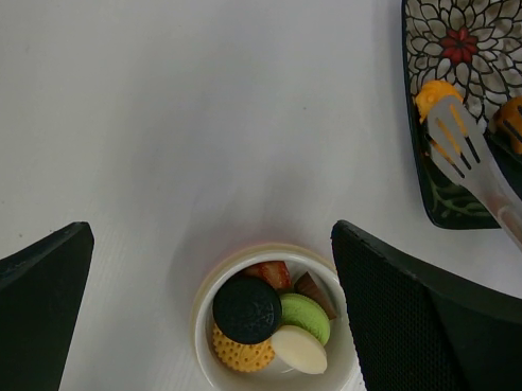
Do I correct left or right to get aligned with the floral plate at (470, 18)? Right.
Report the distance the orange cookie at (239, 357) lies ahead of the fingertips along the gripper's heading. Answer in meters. Around 0.009 meters.
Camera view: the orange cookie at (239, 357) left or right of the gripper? Right.
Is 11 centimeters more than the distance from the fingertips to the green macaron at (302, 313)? No.
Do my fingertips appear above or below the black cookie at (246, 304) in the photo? Above.
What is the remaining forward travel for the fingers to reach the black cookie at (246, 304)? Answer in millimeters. Around 32 millimeters.
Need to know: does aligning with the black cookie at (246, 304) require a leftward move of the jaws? No.
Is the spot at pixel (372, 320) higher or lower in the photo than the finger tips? Lower.
